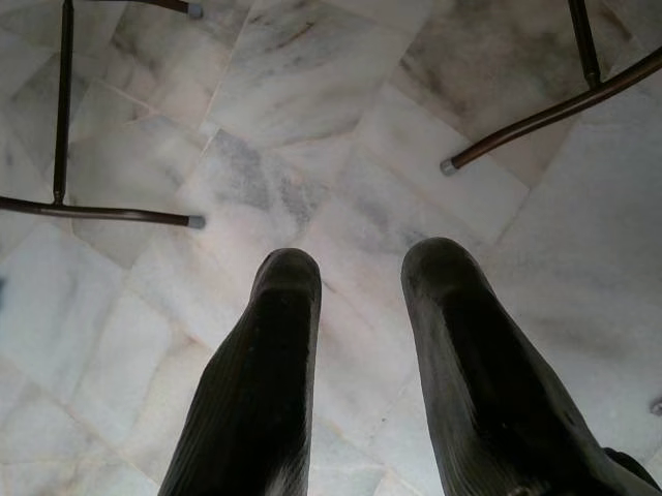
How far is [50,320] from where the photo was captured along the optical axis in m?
0.88

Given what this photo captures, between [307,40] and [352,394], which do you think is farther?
[307,40]

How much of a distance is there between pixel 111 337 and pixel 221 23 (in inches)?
26.87

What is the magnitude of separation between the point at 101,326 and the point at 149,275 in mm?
141

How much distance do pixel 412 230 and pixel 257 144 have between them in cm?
34.7

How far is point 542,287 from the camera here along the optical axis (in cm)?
66.4

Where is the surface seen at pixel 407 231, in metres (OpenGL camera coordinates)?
(0.125, 0.029, -0.726)

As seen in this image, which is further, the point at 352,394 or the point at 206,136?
the point at 206,136

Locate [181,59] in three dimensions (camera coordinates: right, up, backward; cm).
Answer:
(-32.2, 40.3, -90.5)

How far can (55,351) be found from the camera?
0.87 meters

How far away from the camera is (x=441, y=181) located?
727 millimetres

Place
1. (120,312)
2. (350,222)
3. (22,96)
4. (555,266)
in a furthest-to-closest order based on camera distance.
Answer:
(22,96)
(120,312)
(350,222)
(555,266)

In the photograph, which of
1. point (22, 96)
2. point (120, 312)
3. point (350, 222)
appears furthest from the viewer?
point (22, 96)

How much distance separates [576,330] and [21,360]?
1.04 metres

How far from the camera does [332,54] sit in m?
0.83

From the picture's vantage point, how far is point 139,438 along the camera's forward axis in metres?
0.80

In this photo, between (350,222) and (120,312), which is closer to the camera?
(350,222)

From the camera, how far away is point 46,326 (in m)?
0.88

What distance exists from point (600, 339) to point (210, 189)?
713 mm

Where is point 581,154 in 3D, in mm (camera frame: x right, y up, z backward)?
(396, 151, -680)

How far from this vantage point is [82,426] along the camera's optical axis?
82.9 cm

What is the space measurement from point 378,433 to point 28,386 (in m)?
0.71

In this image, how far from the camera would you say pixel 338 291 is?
0.74 meters
